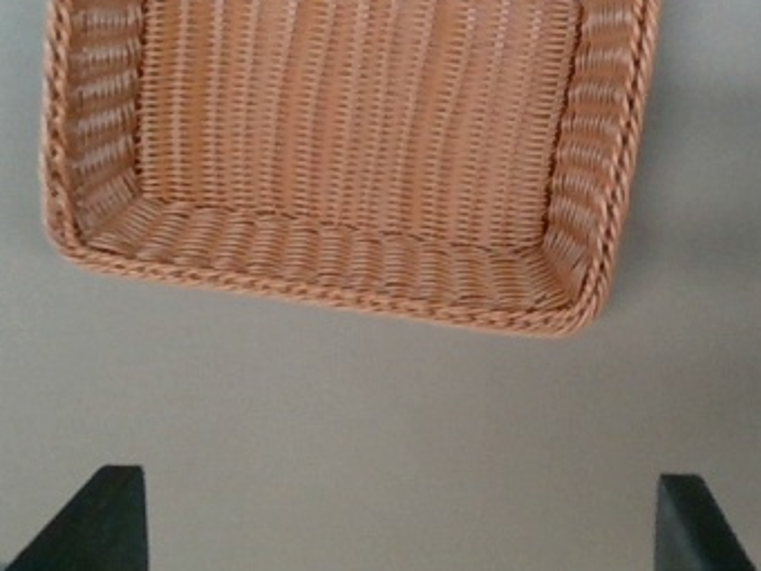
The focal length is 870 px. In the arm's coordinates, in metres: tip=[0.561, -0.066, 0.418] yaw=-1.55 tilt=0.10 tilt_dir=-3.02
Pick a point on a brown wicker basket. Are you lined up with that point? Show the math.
Brown wicker basket: pixel (332, 92)
Spot straight below the gripper: (434, 173)
Error right in the picture ~ -0.064 m
Error up in the picture ~ 0.055 m
Picture right, in the arm's axes = (cos(yaw), sin(yaw)) = (cos(-1.55), sin(-1.55)) = (0.021, -1.000)
Picture up, in the arm's axes = (-sin(yaw), cos(yaw)) = (1.000, 0.021)
Move = error right * picture right + error up * picture up = -0.064 * (0.021, -1.000) + 0.055 * (1.000, 0.021) = (0.054, 0.065) m
New position = tip + move = (0.561, -0.066) + (0.054, 0.065) = (0.615, -0.001) m
Distance to move = sqrt(0.054**2 + 0.065**2) = 0.085 m
Lined up (within 0.02 m)? 0.085 >= 0.02, so no
